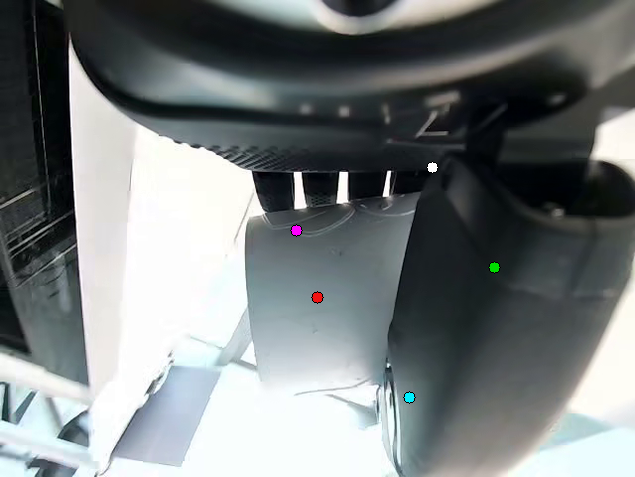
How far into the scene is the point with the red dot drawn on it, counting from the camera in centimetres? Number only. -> 8.6
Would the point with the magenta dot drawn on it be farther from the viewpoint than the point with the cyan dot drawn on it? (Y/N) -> Y
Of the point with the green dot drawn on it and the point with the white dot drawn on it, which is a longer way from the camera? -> point with the white dot drawn on it
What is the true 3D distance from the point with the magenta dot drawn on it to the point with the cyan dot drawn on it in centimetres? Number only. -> 5.7
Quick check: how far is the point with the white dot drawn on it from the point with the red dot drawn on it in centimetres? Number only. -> 4.7
